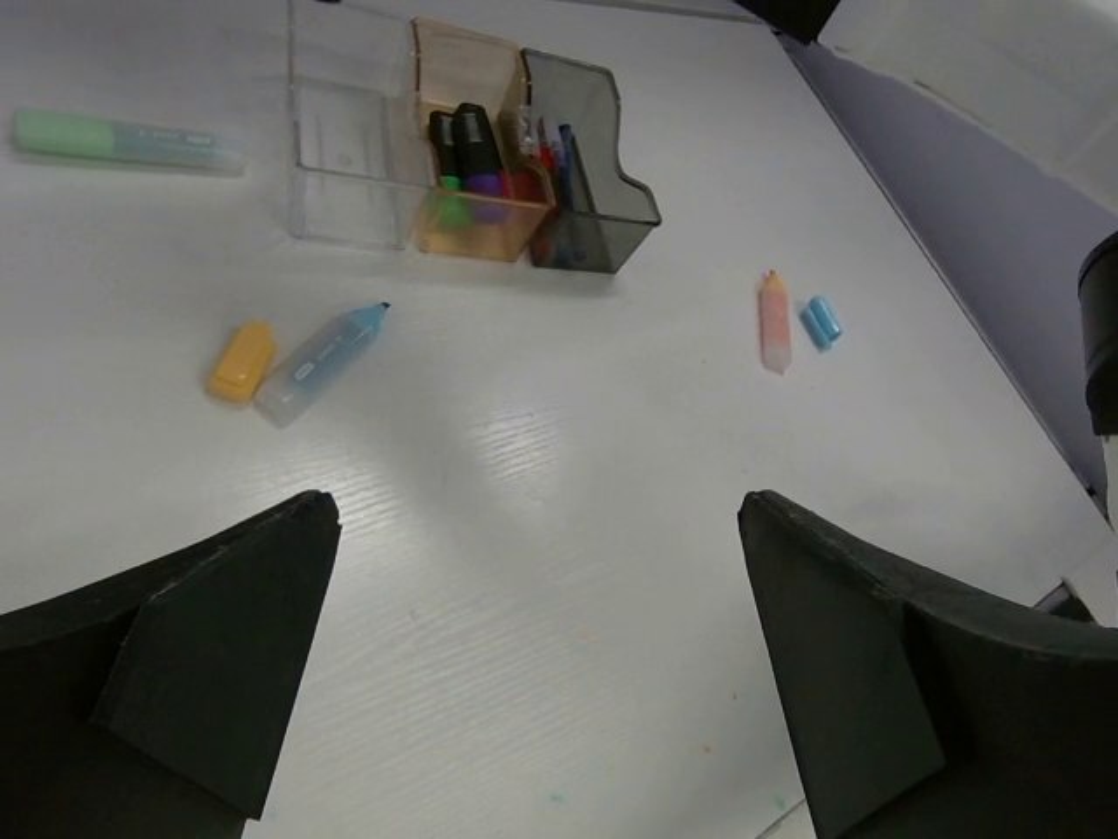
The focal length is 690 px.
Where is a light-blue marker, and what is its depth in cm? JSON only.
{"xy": [297, 383], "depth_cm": 37.8}
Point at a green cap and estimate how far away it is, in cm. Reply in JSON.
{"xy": [48, 131], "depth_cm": 38.1}
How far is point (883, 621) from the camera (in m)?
0.086
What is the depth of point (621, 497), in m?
0.447
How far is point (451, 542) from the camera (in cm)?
38.6
